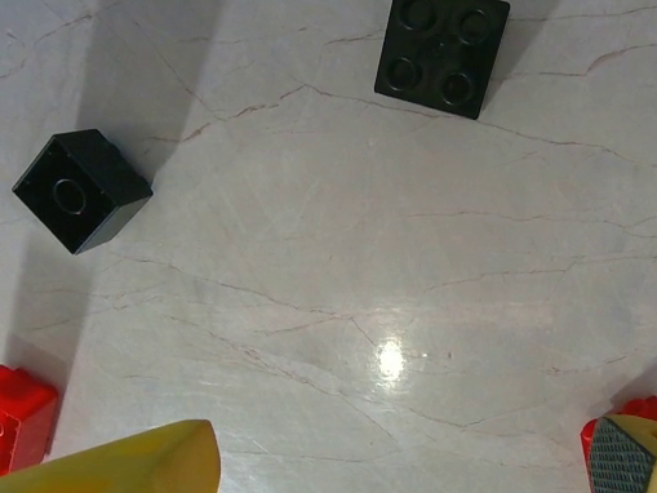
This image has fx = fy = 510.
(1) Seen in this image, does the red scrap at column 16, row 414 lie left or right of the gripper?
Solution: left
(2) In the camera image, is the smaller black brick at column 80, row 189 up or down from the red scrap at column 16, row 414?
Solution: up
(3) Which side of the smaller black brick at column 80, row 189 are the gripper jaws on in the image, right or left?
Solution: right
